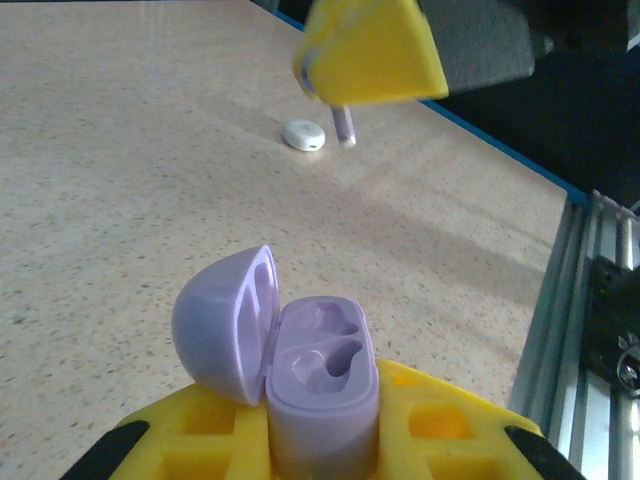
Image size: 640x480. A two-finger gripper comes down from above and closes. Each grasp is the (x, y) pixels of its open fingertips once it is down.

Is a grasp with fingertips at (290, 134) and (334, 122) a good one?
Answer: No

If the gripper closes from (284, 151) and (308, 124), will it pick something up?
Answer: Yes

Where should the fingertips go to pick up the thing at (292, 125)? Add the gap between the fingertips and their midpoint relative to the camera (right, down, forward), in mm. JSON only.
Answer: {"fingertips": [[273, 129], [330, 149]], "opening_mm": 70, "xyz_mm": [-21, -118, 461]}

